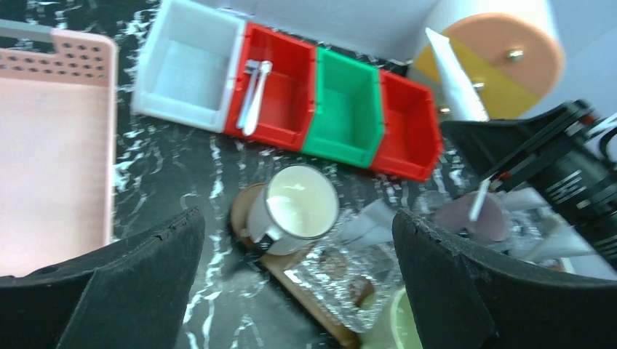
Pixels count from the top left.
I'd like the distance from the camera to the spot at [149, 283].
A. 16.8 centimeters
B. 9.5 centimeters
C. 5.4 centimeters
B.
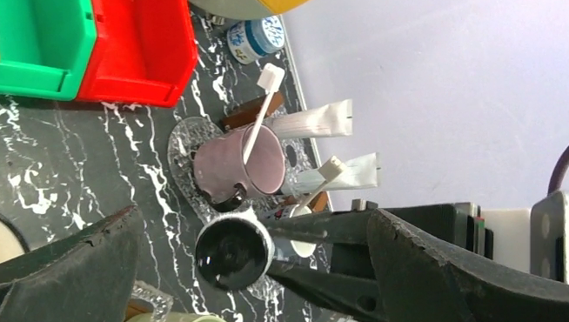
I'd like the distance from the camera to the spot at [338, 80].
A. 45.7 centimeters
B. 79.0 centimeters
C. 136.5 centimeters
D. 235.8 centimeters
B.
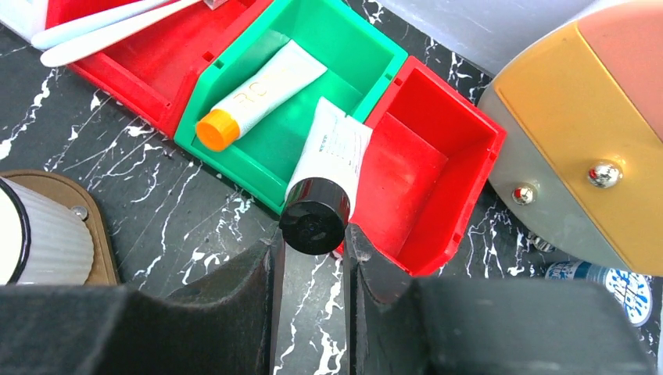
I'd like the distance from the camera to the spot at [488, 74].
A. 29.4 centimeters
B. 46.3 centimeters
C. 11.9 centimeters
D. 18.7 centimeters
B.
